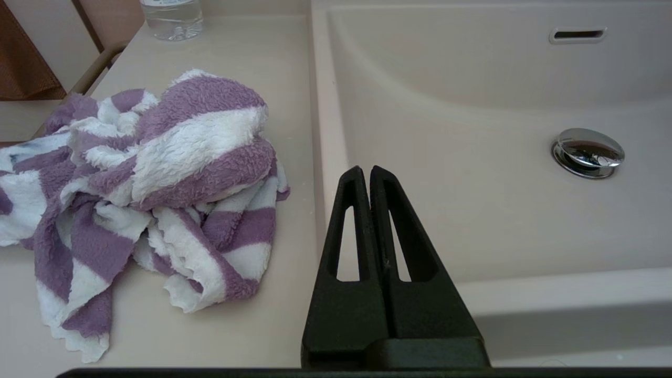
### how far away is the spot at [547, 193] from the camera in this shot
34.8 cm

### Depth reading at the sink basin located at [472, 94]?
43.4 cm

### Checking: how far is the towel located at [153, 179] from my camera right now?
17.6 cm

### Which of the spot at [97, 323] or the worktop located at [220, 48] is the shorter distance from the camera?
The spot at [97, 323]

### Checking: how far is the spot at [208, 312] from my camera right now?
19.1 cm

